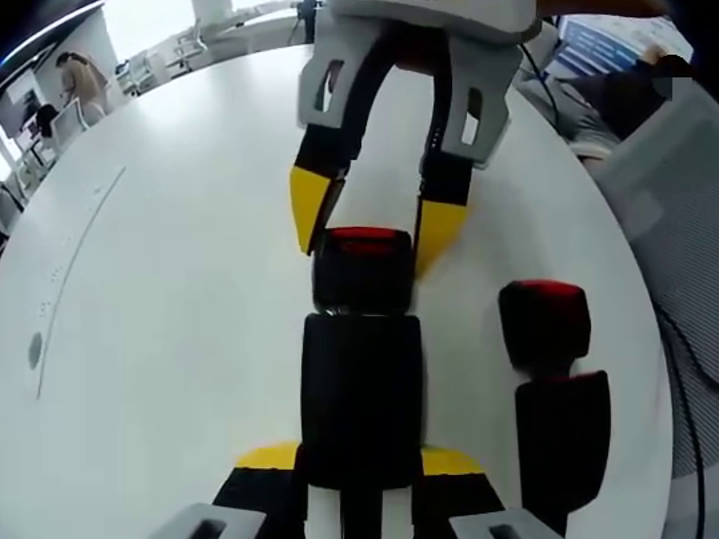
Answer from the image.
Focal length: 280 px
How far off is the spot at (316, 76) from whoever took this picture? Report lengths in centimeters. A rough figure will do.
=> The spot at (316, 76) sits about 12 centimeters away.
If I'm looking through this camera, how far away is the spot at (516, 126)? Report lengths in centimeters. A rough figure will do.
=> It's about 27 centimeters away.
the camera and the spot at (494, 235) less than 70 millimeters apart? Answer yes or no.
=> no
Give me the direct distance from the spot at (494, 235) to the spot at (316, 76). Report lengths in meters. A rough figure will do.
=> That's roughly 0.15 meters.
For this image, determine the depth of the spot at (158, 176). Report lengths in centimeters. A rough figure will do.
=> 23 centimeters from the camera.
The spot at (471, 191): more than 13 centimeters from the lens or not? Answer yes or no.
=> yes
